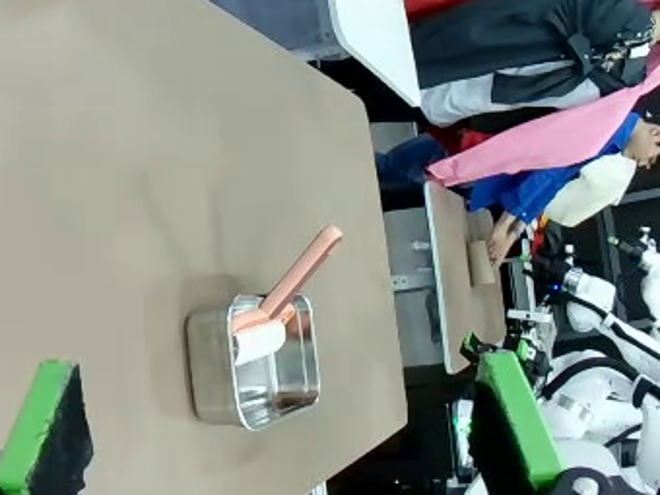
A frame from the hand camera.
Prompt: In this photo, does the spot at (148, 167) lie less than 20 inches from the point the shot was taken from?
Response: No.

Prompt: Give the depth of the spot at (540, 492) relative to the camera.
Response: 4.7 inches.

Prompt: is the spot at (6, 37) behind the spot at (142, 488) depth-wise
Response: No.

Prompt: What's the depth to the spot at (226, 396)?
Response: 24.1 inches.

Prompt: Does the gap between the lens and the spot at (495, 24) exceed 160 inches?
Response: No.

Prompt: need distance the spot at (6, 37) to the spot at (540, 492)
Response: 19.4 inches.

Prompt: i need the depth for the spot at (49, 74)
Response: 20.3 inches.

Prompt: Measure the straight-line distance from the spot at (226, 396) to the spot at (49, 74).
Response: 12.4 inches.

